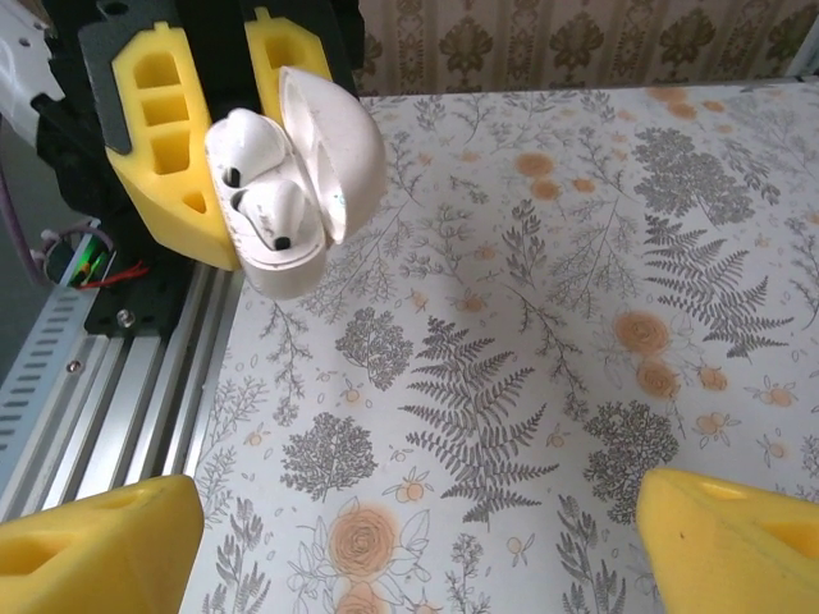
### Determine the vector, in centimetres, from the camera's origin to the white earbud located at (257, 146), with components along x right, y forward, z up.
[-3.7, 11.8, 3.8]

